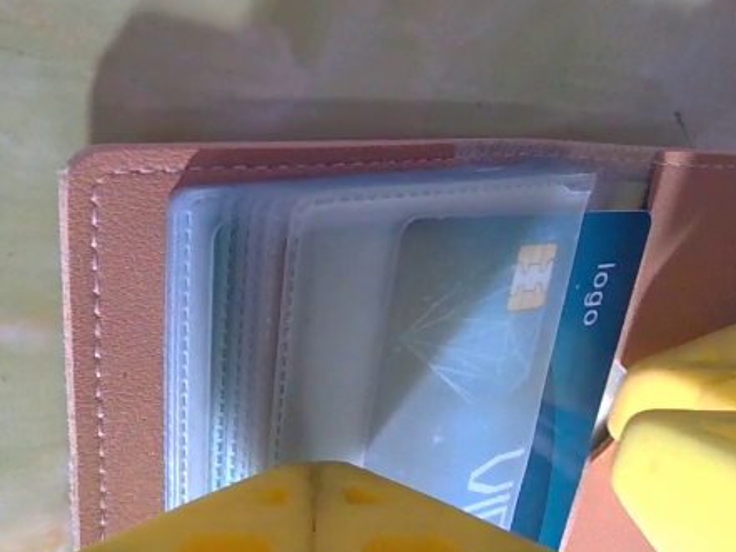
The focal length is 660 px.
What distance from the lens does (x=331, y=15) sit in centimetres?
8.8

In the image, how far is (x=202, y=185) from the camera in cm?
7.8

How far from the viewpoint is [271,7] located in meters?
0.083

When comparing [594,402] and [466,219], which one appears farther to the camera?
[594,402]

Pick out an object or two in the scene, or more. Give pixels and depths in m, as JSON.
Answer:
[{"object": "brown leather", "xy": [126, 354], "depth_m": 0.081}]

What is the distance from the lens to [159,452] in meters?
0.089

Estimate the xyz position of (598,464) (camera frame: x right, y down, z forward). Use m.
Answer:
(0.047, 0.039, 0.141)

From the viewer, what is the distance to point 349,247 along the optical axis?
86mm

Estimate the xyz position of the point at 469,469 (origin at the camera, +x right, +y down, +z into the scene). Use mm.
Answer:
(17, 33, 115)

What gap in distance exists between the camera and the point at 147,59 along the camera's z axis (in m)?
0.077

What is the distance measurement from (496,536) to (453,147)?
2.24 inches

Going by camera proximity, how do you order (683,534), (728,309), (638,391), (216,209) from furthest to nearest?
1. (728,309)
2. (638,391)
3. (683,534)
4. (216,209)

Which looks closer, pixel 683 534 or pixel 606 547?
pixel 683 534

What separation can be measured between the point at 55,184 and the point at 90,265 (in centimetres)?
1.1

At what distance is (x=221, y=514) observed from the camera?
7.4cm

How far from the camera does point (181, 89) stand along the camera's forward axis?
0.263 ft

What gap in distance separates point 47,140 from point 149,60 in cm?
1.6

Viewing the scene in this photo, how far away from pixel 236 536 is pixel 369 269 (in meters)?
0.037
